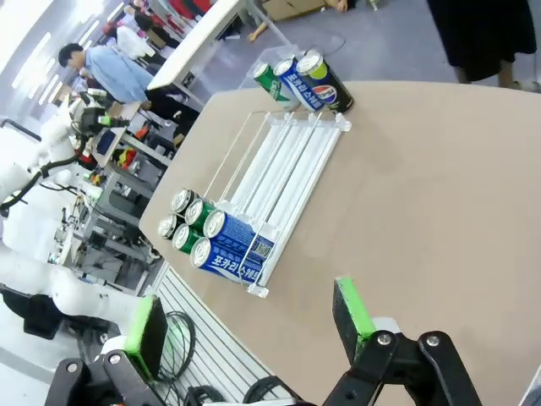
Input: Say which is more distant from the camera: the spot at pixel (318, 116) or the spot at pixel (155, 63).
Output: spot at pixel (155, 63)
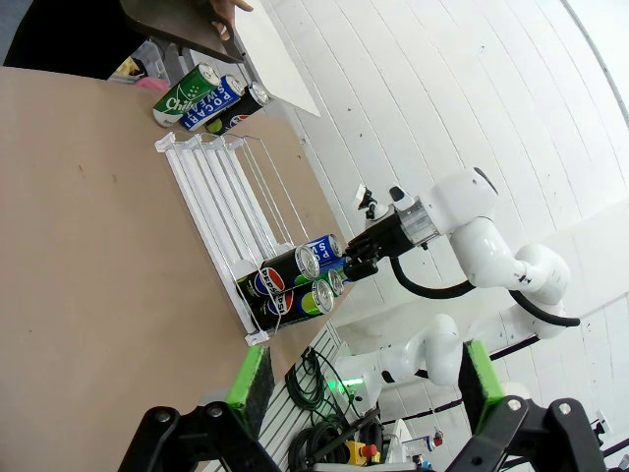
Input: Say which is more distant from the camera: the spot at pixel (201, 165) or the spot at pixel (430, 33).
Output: spot at pixel (430, 33)
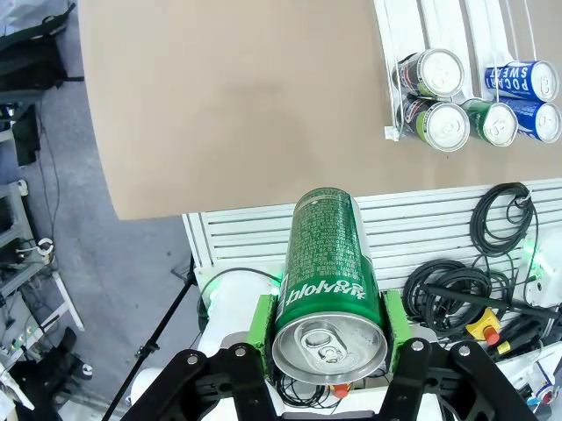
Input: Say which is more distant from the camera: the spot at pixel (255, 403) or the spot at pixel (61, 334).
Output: spot at pixel (61, 334)
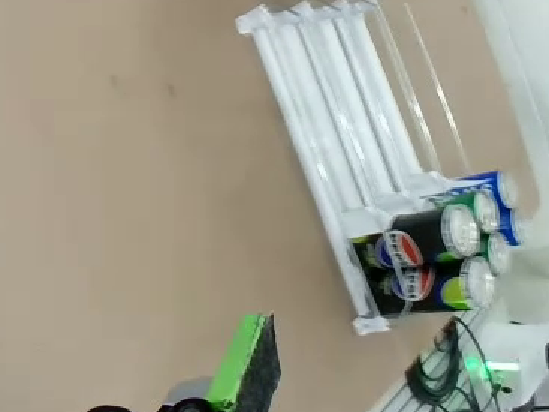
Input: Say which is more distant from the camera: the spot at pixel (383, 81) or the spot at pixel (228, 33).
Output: spot at pixel (383, 81)
